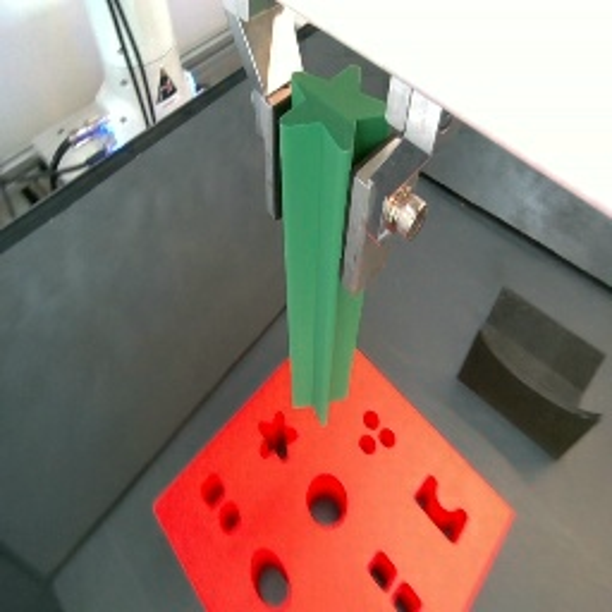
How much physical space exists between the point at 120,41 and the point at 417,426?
0.502 meters

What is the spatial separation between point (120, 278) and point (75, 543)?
7.94 inches

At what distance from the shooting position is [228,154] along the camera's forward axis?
1.489 feet

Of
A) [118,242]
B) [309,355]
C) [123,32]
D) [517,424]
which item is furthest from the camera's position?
[123,32]

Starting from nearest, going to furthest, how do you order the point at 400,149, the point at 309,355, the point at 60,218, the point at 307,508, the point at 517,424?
the point at 400,149
the point at 309,355
the point at 307,508
the point at 60,218
the point at 517,424

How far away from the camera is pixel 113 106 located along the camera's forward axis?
56.6 cm

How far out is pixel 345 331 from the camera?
0.593 feet

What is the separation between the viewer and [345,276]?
0.471 feet

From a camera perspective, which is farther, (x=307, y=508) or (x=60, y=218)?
(x=60, y=218)

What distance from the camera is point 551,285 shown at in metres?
0.512

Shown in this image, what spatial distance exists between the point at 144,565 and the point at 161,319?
186 mm

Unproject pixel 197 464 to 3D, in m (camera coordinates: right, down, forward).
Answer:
(-0.097, 0.112, 0.355)

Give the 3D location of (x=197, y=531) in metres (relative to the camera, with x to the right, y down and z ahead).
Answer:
(-0.089, 0.147, 0.327)

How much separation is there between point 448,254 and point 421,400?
0.192m

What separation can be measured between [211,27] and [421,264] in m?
0.721

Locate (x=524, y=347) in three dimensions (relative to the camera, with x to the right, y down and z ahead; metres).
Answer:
(0.278, 0.036, 0.457)

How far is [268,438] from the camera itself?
1.263 ft

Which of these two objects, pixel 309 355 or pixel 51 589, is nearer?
pixel 309 355

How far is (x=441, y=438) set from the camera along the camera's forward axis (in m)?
0.361

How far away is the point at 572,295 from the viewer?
0.504 metres

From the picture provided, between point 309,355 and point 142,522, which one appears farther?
point 142,522

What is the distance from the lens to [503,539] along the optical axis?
0.364 metres

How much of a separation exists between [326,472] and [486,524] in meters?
0.143
